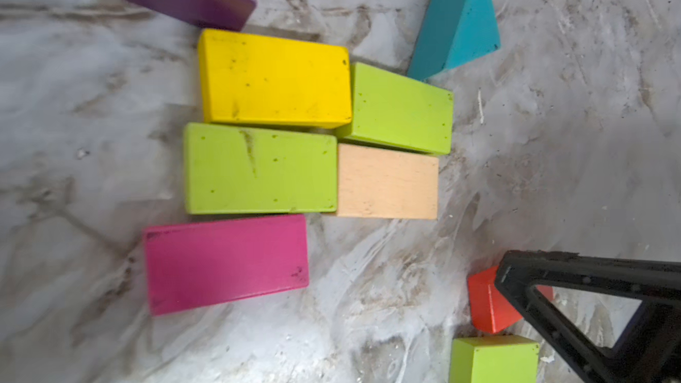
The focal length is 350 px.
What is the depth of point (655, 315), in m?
0.15
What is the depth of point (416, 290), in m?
0.19
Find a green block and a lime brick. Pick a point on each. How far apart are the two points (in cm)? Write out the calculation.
Green block: pixel (252, 171), depth: about 12.9 cm
Lime brick: pixel (493, 363), depth: about 19.6 cm
Gap in the image plane: about 15.6 cm
Depth gap = 19.6 - 12.9 = 6.7 cm
Distance = sqrt(gap in the image plane^2 + depth gap^2) = sqrt(15.6^2 + 6.7^2) = 17.0 cm
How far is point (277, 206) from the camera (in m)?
0.13
